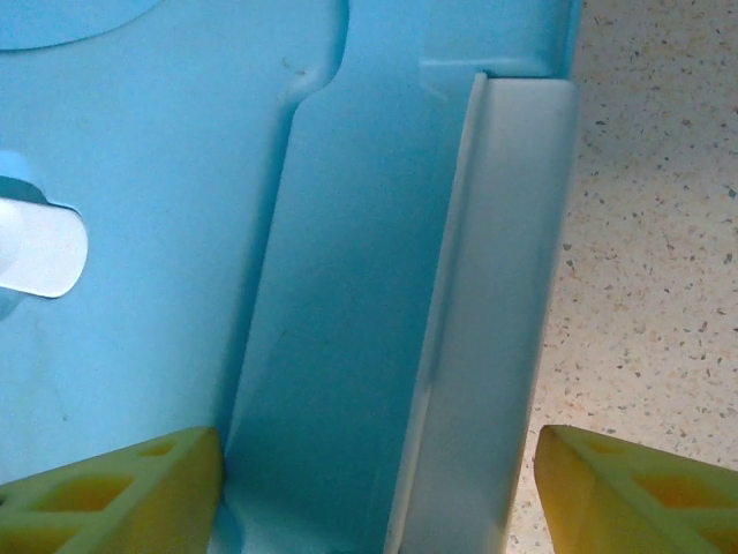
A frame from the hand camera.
Query: Of point x=661, y=124 and point x=227, y=496, which has the smaller depth?
Result: point x=227, y=496
Query: What is the depth value of point x=210, y=247, in cm? Just the number.
Result: 10.2
Query: How far does point x=381, y=309 lie from the point of view of this shot, in cm? Just the number.
Result: 8.5
Query: Distance from camera: which is greater, point x=78, y=135 or point x=179, y=414?
Result: point x=78, y=135
Query: Depth of point x=89, y=186 from the viewer, in cm? Just the number.
Result: 11.8
